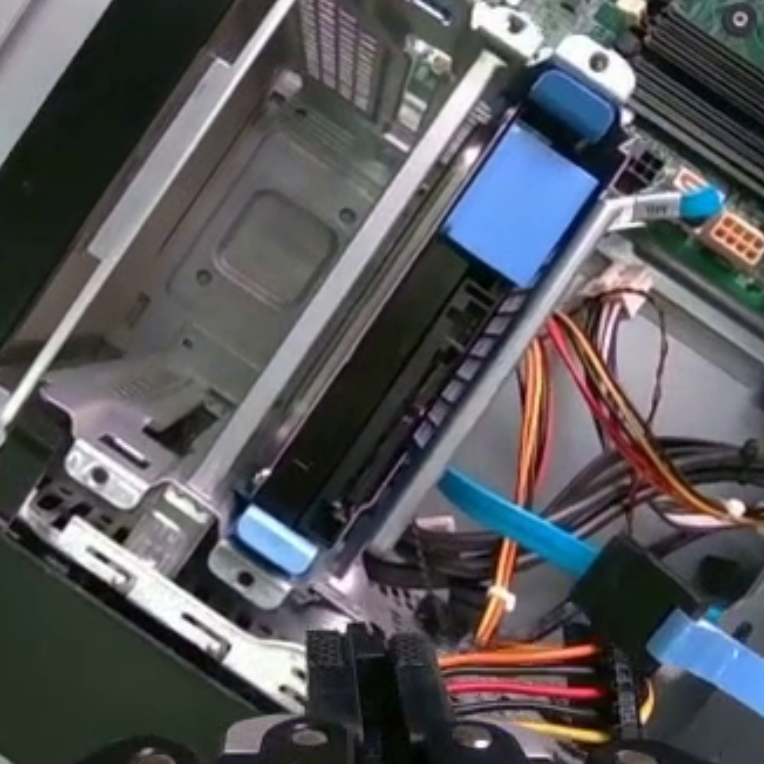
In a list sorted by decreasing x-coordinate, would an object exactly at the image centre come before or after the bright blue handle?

after

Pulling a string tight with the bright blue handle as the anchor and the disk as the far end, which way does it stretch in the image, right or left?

left

